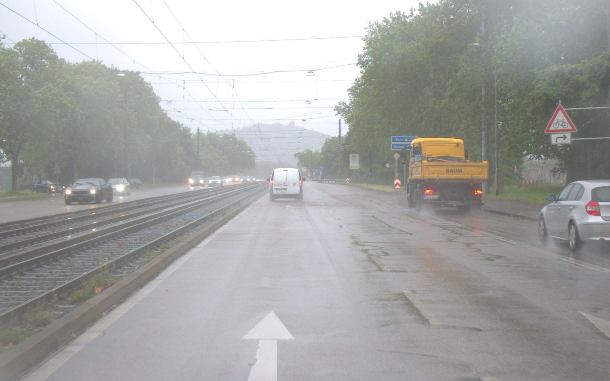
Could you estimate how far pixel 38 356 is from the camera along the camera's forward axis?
8.44m

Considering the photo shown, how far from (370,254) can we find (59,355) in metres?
11.1

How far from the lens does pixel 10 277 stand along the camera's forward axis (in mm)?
16486

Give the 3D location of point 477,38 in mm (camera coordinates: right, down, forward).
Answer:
(12208, -10296, 76054)

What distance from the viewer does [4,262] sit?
744 inches

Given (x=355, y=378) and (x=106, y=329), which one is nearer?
(x=355, y=378)

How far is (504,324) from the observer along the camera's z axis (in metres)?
10.9

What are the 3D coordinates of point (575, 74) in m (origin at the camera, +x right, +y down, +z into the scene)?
(10.26, -4.18, 40.97)

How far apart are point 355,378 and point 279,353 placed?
1.17 meters

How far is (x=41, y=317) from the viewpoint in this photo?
10.5 metres

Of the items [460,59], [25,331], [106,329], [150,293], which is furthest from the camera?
[460,59]

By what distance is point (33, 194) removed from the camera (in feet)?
253

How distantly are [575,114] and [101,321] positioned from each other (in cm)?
3108

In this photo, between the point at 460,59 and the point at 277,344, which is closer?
the point at 277,344

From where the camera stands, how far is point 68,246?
23.7 m

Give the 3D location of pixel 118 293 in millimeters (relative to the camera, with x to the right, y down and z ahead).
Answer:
(-2092, 1201, 12312)

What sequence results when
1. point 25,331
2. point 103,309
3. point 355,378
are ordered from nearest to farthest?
point 355,378 < point 25,331 < point 103,309

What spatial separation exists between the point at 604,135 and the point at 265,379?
36.3 meters

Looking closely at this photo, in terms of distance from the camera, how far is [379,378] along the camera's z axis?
7974 millimetres

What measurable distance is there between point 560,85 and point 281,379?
115 feet

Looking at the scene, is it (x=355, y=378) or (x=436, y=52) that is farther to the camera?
(x=436, y=52)

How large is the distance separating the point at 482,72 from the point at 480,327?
193 ft

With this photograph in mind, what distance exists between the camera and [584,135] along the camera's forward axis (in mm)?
39431
